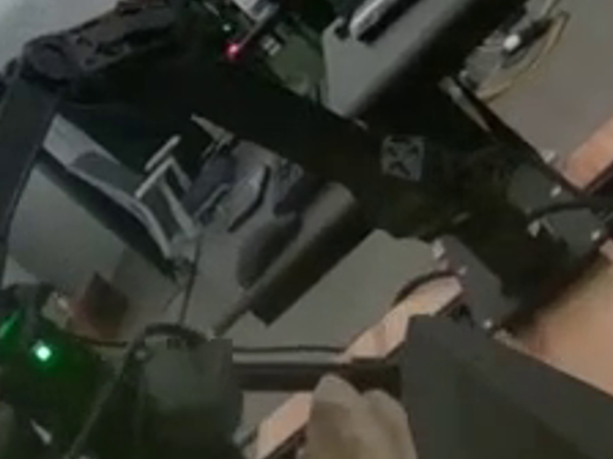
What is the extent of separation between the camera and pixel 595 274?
0.752 m

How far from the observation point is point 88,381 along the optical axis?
19.96 inches

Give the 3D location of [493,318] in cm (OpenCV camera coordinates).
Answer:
(14.7, 7.2, 77.5)

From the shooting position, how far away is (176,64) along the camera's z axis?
0.630 m

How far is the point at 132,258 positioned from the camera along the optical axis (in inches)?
195.83

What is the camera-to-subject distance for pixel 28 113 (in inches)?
21.57

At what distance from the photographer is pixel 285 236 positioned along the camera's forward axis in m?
1.197

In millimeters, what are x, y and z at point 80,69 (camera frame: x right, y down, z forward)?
(-152, -108, 581)

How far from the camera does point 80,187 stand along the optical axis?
15.773 ft

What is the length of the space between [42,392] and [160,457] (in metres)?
0.082

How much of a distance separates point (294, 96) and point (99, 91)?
0.150 m

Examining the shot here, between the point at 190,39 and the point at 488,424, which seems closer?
the point at 488,424

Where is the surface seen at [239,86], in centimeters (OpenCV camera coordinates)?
(-5.1, -10.6, 65.7)

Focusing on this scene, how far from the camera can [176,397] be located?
516 millimetres

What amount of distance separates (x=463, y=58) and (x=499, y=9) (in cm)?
6.4

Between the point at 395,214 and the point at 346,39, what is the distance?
2.062 feet

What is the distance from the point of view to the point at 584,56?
3344 millimetres

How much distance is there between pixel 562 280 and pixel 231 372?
337mm

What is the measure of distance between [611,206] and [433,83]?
34.3 cm
